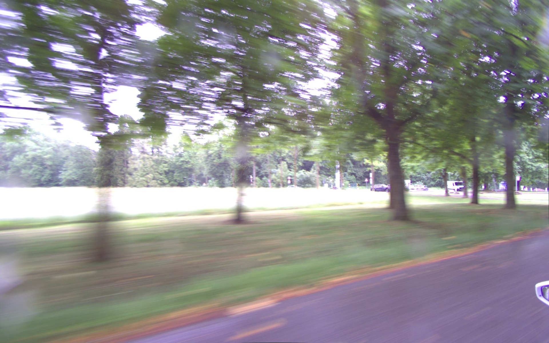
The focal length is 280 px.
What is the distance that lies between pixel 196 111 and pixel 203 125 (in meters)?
0.82

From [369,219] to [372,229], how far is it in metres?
1.93

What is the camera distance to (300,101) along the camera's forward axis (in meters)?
6.39

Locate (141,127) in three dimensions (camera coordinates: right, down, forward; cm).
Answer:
(-491, -161, 1025)

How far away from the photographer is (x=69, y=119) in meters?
11.2

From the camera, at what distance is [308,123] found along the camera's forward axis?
15176mm

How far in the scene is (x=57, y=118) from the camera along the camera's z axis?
1196cm

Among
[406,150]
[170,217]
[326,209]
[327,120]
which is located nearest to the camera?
[170,217]

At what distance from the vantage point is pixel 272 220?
1090 cm

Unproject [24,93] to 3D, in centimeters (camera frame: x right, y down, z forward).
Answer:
(-784, -238, 876)

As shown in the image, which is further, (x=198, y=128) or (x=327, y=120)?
(x=198, y=128)

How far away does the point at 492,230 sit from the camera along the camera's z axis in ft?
26.7

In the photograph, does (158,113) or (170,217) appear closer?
(158,113)

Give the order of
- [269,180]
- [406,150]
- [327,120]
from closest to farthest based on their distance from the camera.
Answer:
[327,120]
[406,150]
[269,180]

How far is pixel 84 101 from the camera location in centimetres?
953

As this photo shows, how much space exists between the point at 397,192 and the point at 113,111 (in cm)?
927

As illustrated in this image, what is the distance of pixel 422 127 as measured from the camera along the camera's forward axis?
19.3 meters

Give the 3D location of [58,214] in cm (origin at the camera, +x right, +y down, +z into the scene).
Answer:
(-1027, 185, 1327)

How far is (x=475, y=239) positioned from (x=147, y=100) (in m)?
11.4

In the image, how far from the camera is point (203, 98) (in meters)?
5.99

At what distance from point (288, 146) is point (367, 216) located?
20.4ft

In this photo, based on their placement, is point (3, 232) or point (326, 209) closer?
point (3, 232)

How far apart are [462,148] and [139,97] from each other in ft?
82.6
